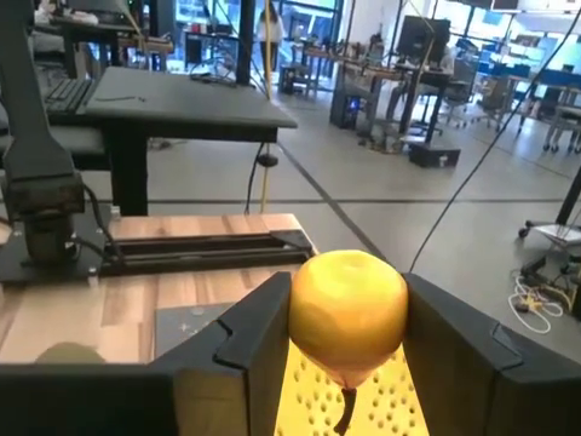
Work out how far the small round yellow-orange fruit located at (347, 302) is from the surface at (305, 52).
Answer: Roughly 6.17m.
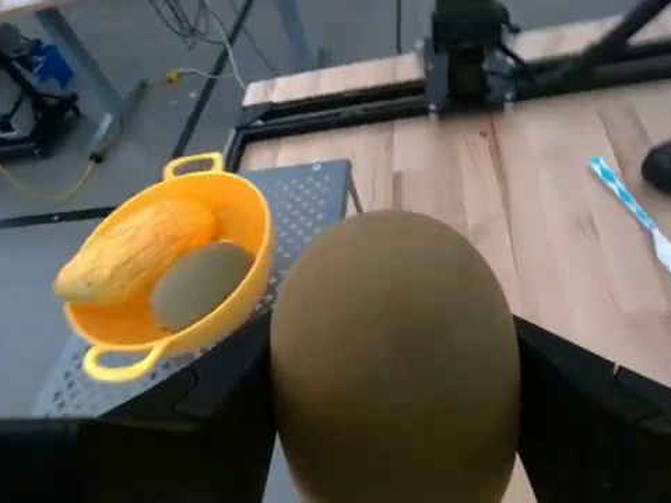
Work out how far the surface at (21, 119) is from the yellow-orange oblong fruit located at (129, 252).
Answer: Roughly 2.84m.
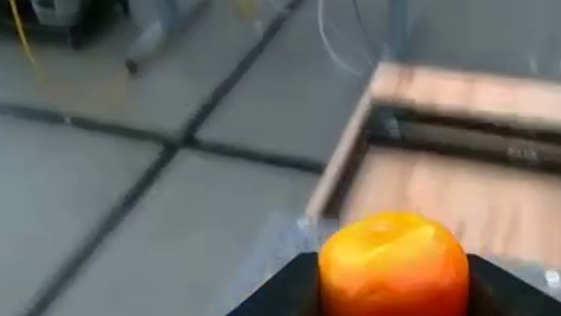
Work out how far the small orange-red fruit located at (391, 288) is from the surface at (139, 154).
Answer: Roughly 2.08m.
